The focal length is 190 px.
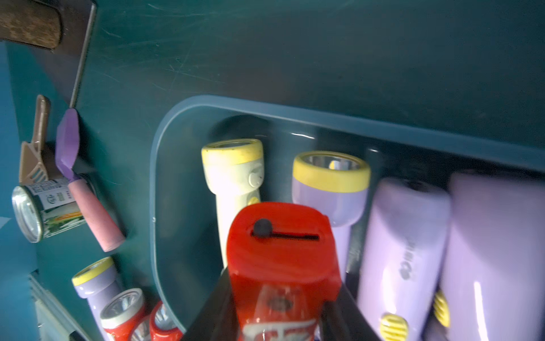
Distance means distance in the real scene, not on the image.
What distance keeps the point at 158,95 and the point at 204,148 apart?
4.90 inches

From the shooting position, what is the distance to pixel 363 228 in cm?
14.1

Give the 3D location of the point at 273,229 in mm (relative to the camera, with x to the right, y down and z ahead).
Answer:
(1, 22, 71)

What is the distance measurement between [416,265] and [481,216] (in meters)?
0.036

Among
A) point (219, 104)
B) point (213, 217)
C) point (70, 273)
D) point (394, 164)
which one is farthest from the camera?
point (70, 273)

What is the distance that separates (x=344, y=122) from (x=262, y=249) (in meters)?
0.055

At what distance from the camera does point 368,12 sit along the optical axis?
0.123 metres

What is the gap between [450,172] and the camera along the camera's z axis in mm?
115

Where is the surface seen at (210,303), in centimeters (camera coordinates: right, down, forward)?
(-1.9, 4.1, 6.0)

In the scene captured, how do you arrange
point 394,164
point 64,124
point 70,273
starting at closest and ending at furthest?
point 394,164 → point 64,124 → point 70,273

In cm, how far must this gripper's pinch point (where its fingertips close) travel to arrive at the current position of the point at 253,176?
6.2

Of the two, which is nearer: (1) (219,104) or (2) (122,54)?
(1) (219,104)

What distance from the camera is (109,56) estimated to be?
235 millimetres

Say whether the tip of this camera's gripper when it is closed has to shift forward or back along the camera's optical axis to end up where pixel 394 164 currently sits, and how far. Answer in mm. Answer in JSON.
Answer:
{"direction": "forward", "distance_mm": 33}

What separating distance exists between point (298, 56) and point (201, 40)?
0.317 ft

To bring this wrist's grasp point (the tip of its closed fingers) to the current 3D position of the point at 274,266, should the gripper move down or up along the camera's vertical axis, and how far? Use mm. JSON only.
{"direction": "up", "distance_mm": 20}

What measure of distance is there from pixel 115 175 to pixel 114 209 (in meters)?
0.051

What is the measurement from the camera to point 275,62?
0.154 meters

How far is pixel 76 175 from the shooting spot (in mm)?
268

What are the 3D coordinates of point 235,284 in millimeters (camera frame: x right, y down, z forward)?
(-12, 36, 62)

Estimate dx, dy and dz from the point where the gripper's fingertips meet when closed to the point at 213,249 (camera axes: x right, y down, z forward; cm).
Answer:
(-6.1, 2.7, 9.3)

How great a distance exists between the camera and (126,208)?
27.0 centimetres

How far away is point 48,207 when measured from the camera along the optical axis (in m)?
0.245

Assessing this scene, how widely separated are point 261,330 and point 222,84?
0.561 ft

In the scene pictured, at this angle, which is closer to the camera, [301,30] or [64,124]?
[301,30]

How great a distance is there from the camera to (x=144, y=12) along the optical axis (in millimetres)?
202

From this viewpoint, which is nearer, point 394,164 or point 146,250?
point 394,164
